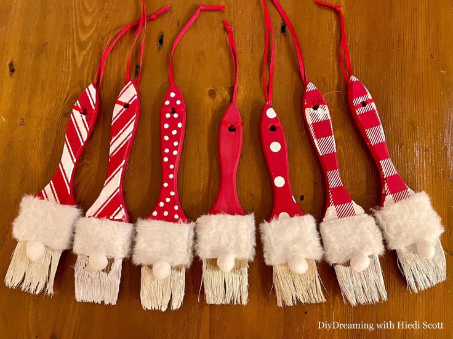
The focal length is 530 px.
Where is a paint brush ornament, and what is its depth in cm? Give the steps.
Position in the image: (167, 211)
Edges: (160, 309), (199, 5)
Size in pixels = sqrt((199 - 160)^2 + (309 - 5)^2) = 306 px
Physical size: about 26.3 cm
Depth = focal length * physical size / size in pixels = 530 * 26.3 / 306 = 45.6 cm
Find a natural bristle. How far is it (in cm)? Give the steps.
Position in the image: (32, 270)
Edges: (6, 273), (56, 267)
Size in pixels = sqrt((56 - 6)^2 + (273 - 267)^2) = 50 px
Physical size: about 4.4 cm
Depth = focal length * physical size / size in pixels = 530 * 4.4 / 50 = 46.6 cm
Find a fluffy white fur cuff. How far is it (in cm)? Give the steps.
Position in the image: (45, 222)
Edges: (16, 217), (73, 228)
Size in pixels = sqrt((73 - 16)^2 + (228 - 217)^2) = 58 px
Physical size: about 5.0 cm
Depth = focal length * physical size / size in pixels = 530 * 5.0 / 58 = 45.7 cm
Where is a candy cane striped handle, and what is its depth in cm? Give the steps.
Position in the image: (118, 156)
Edges: (107, 217), (132, 80)
Size in pixels = sqrt((132 - 107)^2 + (217 - 80)^2) = 139 px
Physical size: about 12.9 cm
Depth = focal length * physical size / size in pixels = 530 * 12.9 / 139 = 49.2 cm
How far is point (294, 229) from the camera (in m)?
0.451
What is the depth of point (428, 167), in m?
0.488
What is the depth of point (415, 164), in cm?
48.8
